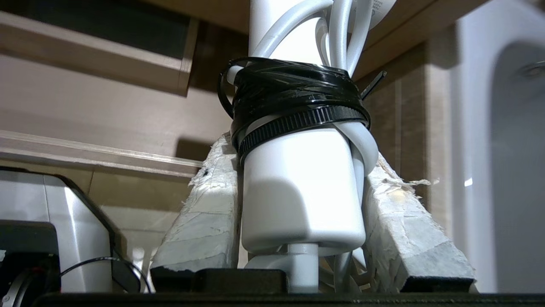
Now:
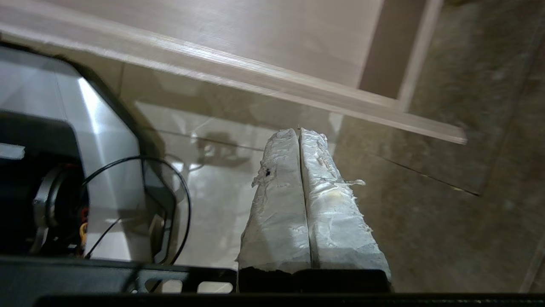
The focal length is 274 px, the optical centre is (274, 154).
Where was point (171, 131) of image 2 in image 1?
[133, 228]
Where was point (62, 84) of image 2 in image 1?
[50, 192]
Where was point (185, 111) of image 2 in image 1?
[145, 209]
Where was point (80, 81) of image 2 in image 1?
[65, 188]
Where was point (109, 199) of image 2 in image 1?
[79, 286]
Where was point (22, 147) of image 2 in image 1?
[4, 251]
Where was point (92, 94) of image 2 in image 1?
[74, 199]
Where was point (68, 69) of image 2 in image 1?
[55, 181]
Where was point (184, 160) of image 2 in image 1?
[145, 254]
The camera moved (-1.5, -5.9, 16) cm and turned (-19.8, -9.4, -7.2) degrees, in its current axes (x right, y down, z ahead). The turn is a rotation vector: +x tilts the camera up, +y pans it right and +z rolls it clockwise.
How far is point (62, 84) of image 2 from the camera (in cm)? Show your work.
Match in image 1: (50, 192)
Lens distortion: small
With the camera's turn undone = (50, 192) rotated by (19.8, 9.4, 7.2) degrees = (115, 74)
Shift in x = 115 − 62 = 53 px
Pixels from centre = 115 − 274 = -159 px
Depth = (focal length × move right − pixels from centre × move ahead) ÷ shift = (274 × (-1.5) − (-159) × 16) ÷ 53 = (-411 − (-2544)) ÷ 53 = 2133 ÷ 53 = 40.2 cm
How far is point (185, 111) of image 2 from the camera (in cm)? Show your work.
Match in image 1: (145, 209)
Lens distortion: small
With the camera's turn undone = (145, 209) rotated by (19.8, 9.4, 7.2) degrees = (197, 100)
Shift in x = 197 − 185 = 12 px
Pixels from centre = 197 − 274 = -77 px
Depth = (focal length × move right − pixels from centre × move ahead) ÷ shift = (274 × (-1.5) − (-77) × 16) ÷ 12 = (-411 − (-1232)) ÷ 12 = 821 ÷ 12 = 68.4 cm
